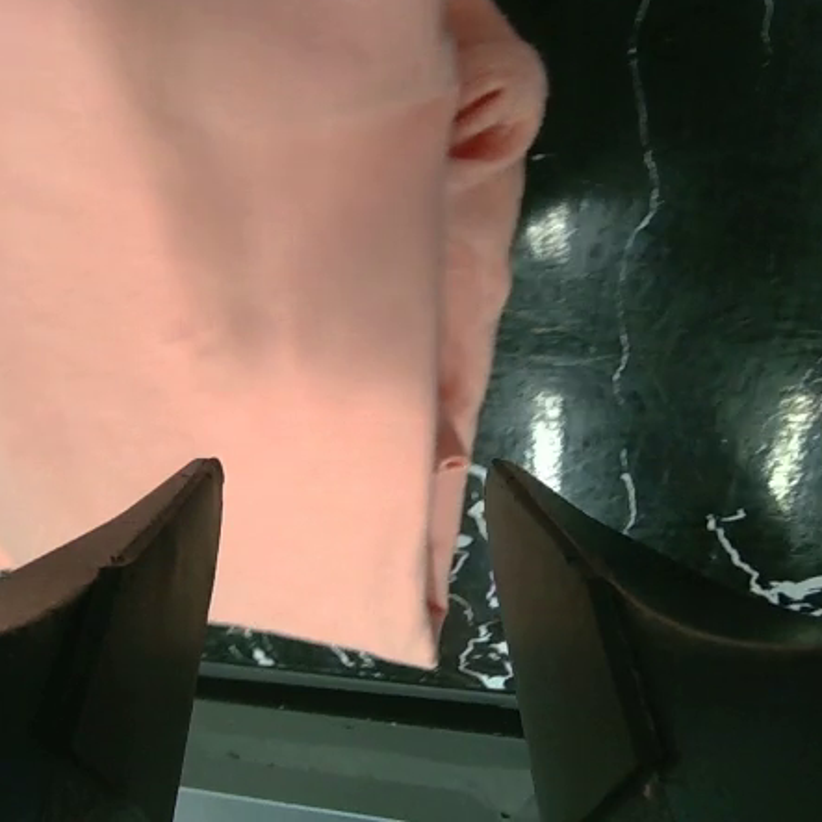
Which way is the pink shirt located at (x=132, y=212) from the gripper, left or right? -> Left.
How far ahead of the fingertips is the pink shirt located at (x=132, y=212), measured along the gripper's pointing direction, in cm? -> 5cm.
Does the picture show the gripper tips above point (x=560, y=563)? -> Yes.
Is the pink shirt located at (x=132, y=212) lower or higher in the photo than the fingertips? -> Higher.
